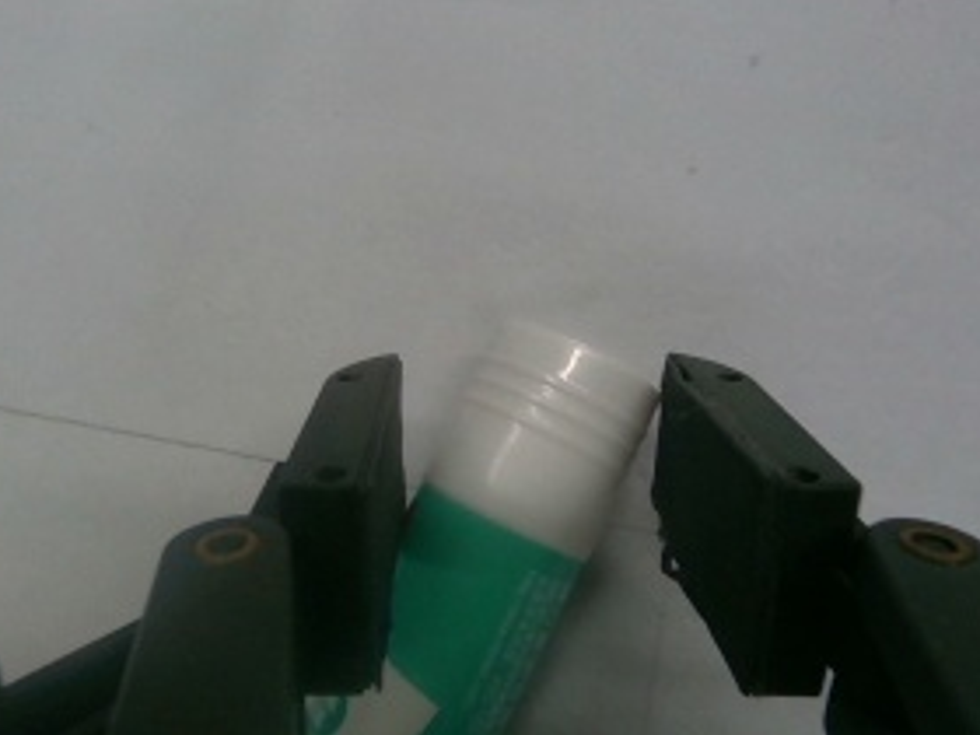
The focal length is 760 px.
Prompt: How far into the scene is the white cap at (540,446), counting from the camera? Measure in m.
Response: 0.083 m.

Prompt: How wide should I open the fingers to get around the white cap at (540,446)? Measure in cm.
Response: 2.0 cm.

